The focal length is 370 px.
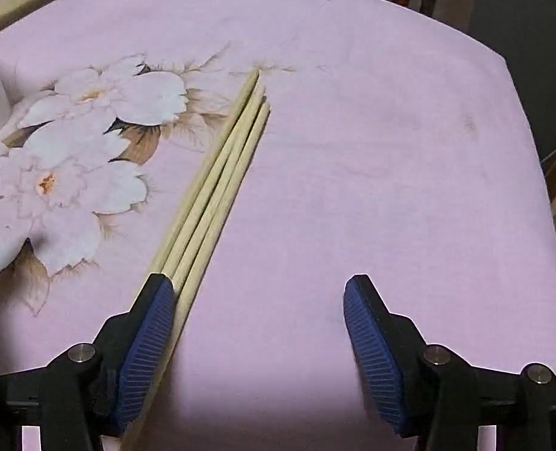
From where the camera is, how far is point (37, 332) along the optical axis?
0.369 feet

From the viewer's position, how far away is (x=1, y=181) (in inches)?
5.73

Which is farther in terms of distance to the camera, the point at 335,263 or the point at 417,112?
the point at 417,112

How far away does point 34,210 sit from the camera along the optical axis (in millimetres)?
141

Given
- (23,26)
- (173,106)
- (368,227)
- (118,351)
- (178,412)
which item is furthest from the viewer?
(23,26)

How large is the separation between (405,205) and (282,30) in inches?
6.99

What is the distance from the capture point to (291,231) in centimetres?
15.3

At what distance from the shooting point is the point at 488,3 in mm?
707

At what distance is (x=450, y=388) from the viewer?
6.8 cm

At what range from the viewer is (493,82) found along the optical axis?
10.35 inches

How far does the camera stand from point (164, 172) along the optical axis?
16.7 centimetres

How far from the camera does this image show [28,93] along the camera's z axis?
19.5 cm

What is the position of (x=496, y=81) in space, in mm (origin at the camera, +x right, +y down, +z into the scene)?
(193, -119, 264)

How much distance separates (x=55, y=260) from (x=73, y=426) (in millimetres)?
96

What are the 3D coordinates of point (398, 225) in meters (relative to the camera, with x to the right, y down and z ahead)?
(0.053, 0.001, 0.158)

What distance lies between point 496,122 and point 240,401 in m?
0.234

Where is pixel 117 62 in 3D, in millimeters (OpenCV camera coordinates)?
(-109, -109, 217)

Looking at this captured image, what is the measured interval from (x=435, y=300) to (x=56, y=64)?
0.279m

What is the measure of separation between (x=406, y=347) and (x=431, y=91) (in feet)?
0.674

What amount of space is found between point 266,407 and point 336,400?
0.075 ft

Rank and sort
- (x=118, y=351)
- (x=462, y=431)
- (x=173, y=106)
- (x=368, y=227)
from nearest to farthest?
(x=462, y=431)
(x=118, y=351)
(x=368, y=227)
(x=173, y=106)

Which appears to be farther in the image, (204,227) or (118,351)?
(204,227)

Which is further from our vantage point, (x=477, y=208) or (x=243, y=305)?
(x=477, y=208)
